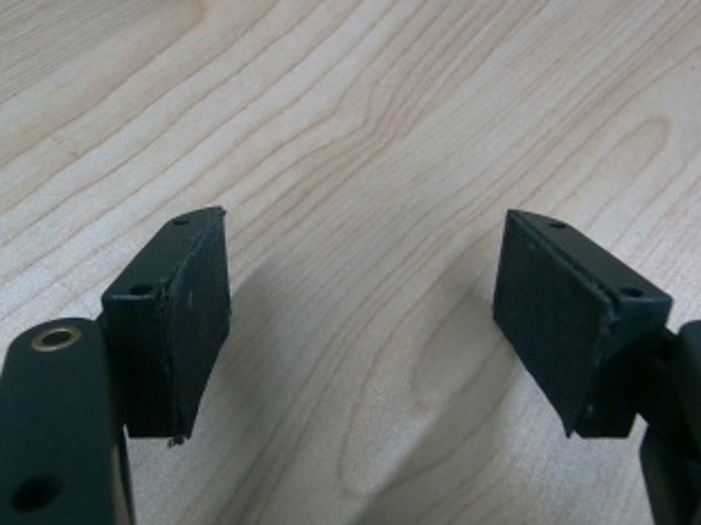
In this image, the depth of the spot at pixel (149, 269) is roughly 7 cm.
The direct distance between the spot at pixel (469, 388) and the spot at pixel (149, 269) works out to 7 cm.
Taking depth into account, the spot at pixel (395, 59) and the spot at pixel (566, 390) are 11 cm apart.
Given the spot at pixel (566, 390) and the spot at pixel (395, 59), the farther one from the lens is the spot at pixel (395, 59).
